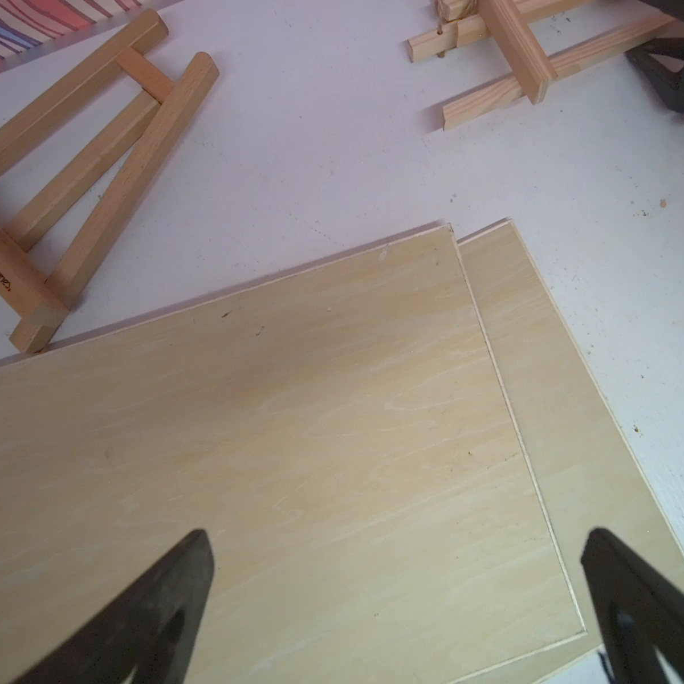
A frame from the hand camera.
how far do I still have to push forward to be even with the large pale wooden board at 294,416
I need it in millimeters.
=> Still 184 millimeters.
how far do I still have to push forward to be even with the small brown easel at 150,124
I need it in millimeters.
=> Still 305 millimeters.
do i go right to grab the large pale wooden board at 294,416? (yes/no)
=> no
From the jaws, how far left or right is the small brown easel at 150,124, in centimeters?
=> Approximately 21.0 centimeters left.
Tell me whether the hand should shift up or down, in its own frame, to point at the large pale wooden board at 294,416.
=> Shift down.
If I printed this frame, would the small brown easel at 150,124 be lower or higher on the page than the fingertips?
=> The small brown easel at 150,124 is higher in the frame.
